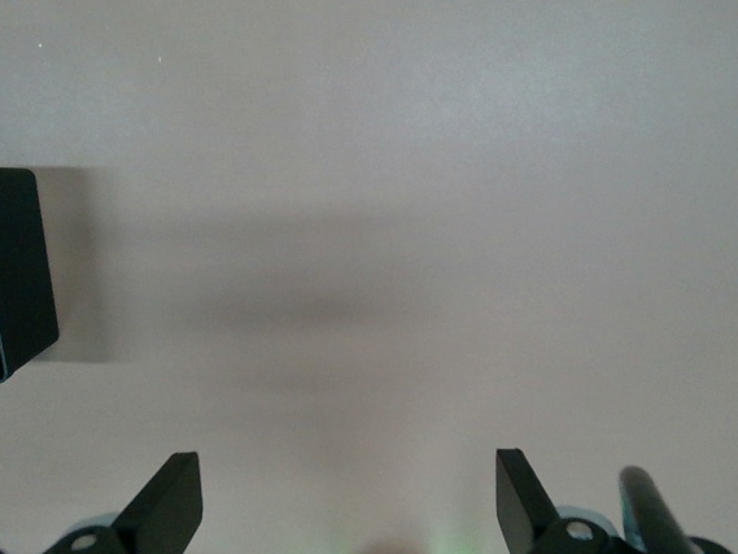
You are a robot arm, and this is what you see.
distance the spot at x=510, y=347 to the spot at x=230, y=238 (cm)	37
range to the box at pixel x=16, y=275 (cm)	57
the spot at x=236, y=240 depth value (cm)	61
